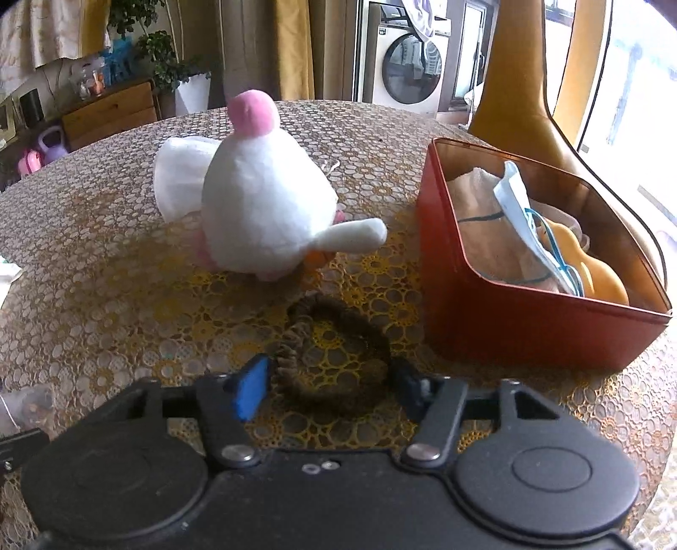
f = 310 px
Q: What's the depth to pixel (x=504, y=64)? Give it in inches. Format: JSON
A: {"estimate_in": 20.9}
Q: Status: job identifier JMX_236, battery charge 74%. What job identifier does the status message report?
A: The job identifier is JMX_236.
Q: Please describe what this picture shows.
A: A black gripper reaches over a table with a patterned covering, on which there are a white and pink plush toy, a dark brown ring-shaped band and an open red box, with a room in the background.
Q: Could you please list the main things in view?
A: A plush toy, a dark brown band, an open red box holding a face mask, a patterned table covering, a chair, a potted plant and a front-loading washing machine are in view.
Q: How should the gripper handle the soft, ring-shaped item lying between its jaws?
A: It should close gently on the band and lift it slowly, without stretching it.
